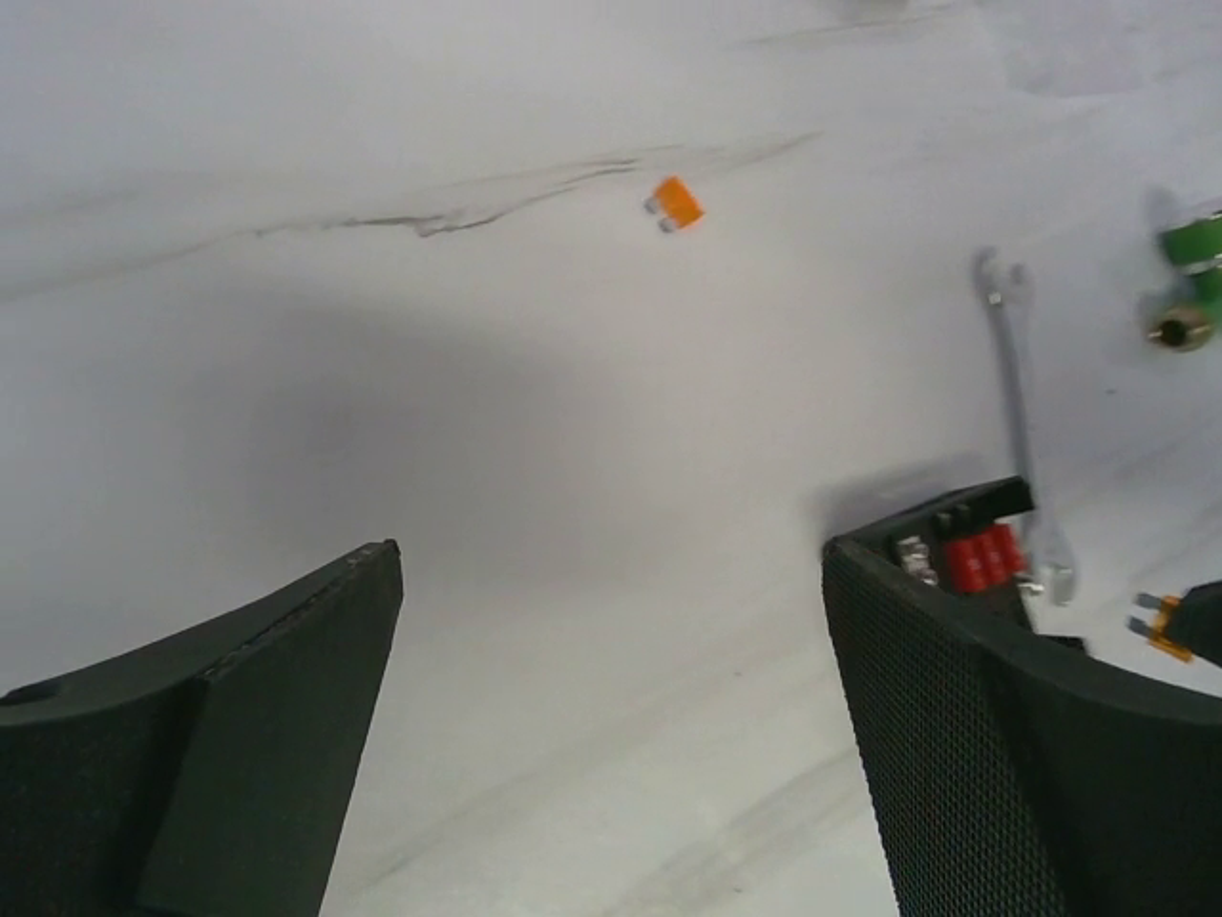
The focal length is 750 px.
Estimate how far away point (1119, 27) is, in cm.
47.5
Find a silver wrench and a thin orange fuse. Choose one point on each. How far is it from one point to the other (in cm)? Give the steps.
Silver wrench: pixel (1003, 287), depth ≈ 36.7 cm
Thin orange fuse: pixel (673, 201), depth ≈ 29.0 cm
Offset across the image ≈ 17.1 cm
Depth offset = 36.7 − 29.0 = 7.7 cm
Total distance = √(offset across the image² + depth offset²) = √(17.1² + 7.7²) = 18.8 cm
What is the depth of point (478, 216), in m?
0.26
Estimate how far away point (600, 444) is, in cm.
25.7
